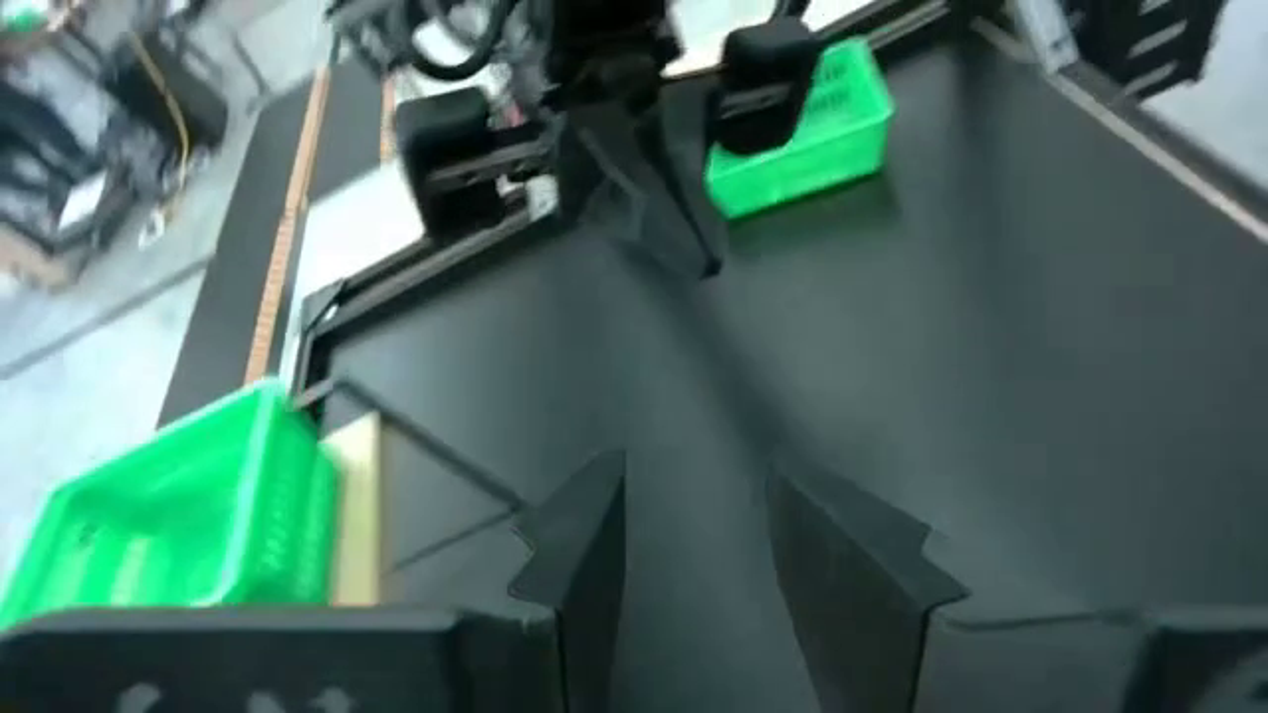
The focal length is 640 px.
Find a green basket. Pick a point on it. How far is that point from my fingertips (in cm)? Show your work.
Where the fingertips would meet: pixel (699, 473), depth ~ 11.0 cm
Green basket: pixel (191, 525), depth ~ 36.0 cm
Ahead = object depth - fingertip depth = 36.0 - 11.0 = 25.0 cm
Right of the fingertips ~ -26.5 cm
Down from the fingertips ~ 7.4 cm
Total distance = sqrt(ahead**2 + right**2 + down**2) = sqrt(25.0**2 + (-26.5)**2 + 7.4**2) = 37.2 cm
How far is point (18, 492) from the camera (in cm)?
237.6
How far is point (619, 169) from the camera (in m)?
0.249
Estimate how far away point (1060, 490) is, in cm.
34.4
